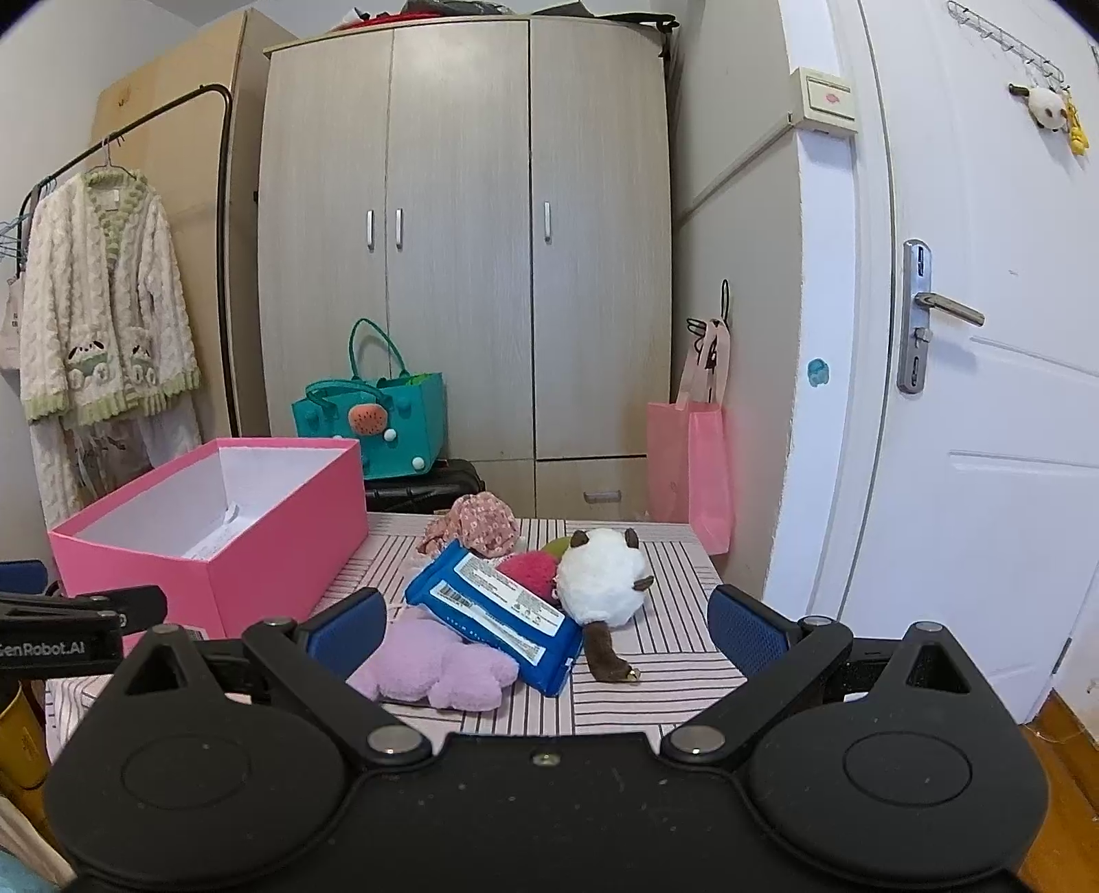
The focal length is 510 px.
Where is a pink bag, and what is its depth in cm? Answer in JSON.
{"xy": [691, 475], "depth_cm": 85.9}
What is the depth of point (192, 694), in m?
0.057
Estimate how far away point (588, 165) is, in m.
1.084
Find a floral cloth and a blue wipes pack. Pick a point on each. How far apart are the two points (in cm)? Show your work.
Floral cloth: pixel (481, 525), depth ≈ 47.9 cm
Blue wipes pack: pixel (494, 612), depth ≈ 37.0 cm
Difference across the image ≈ 5.8 cm
Depth difference = 47.9 - 37.0 = 10.9 cm
Straight-line distance = sqrt(difference across the image^2 + depth difference^2) = sqrt(5.8^2 + 10.9^2) = 12.3 cm
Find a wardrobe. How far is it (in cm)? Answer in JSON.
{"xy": [467, 275], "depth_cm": 115.1}
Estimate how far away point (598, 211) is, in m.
1.124
